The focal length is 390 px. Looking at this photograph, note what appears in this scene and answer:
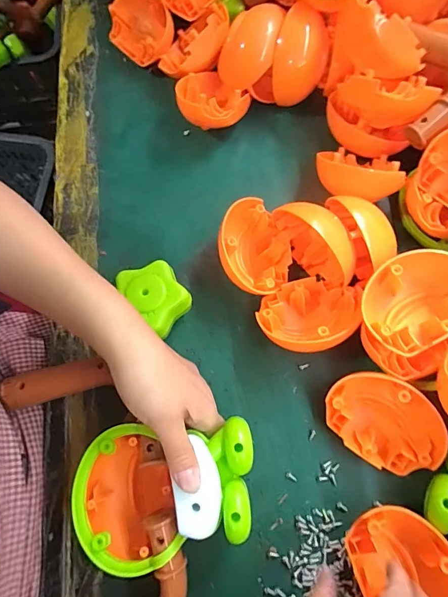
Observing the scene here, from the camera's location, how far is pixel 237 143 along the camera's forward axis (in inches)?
16.73

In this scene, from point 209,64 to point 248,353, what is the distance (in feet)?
1.02

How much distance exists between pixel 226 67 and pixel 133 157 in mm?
140

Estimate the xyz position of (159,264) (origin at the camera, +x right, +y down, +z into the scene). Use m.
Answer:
(-0.058, -0.031, 0.349)

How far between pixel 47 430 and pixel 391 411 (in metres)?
0.30

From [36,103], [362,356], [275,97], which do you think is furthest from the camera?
[36,103]

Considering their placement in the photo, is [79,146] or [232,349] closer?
[232,349]

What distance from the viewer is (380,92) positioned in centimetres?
32.3

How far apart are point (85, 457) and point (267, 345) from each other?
0.17 m

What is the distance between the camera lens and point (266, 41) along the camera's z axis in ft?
1.27

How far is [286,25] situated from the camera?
37.5 cm

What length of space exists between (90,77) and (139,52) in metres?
0.07

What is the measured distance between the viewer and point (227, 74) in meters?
0.42

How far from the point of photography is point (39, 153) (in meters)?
0.80

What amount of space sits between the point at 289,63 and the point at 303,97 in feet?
0.12

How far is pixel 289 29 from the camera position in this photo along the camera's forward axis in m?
0.38

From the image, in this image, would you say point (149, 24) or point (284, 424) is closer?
point (284, 424)

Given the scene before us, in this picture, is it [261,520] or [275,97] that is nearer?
[261,520]

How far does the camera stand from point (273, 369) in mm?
353

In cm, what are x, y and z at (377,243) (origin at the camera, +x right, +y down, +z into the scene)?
(13.6, -4.8, 33.8)

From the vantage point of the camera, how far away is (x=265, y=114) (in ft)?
1.41

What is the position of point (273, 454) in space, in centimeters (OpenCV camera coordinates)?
(4.2, 13.3, 33.4)

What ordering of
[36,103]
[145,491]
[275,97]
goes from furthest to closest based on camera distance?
[36,103]
[275,97]
[145,491]
